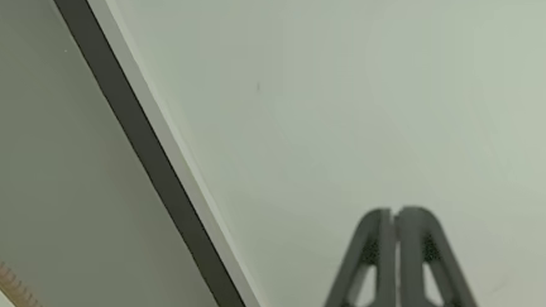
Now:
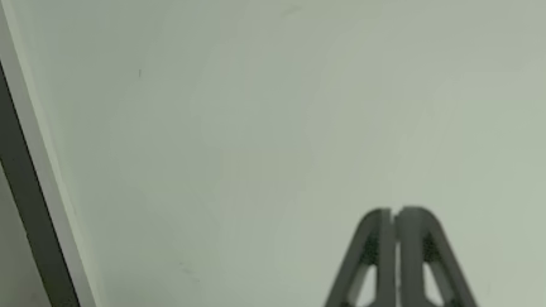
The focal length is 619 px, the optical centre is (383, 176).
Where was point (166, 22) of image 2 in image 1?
[272, 32]
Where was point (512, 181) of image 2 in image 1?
out of view
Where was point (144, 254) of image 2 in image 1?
[295, 254]
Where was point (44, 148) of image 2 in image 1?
[190, 172]
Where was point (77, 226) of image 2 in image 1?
[232, 238]
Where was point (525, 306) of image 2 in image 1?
out of view
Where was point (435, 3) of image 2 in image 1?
out of view
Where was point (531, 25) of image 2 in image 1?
out of view
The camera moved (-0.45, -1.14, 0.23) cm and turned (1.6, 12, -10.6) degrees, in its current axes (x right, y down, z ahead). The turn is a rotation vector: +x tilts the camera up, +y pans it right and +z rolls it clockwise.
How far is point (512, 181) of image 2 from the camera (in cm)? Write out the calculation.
Match in image 1: out of view, so can't triangulate
Depth ~ 74.7 cm
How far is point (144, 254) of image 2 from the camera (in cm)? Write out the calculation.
Match in image 1: (295, 254)
Lens distortion: small
Corrected for the turn = (295, 254) rotated by (-1.6, -12, 10.6) degrees = (141, 245)
Shift in y = 245 - 254 = -9 px, too small to triangulate
Depth ~ 82.2 cm
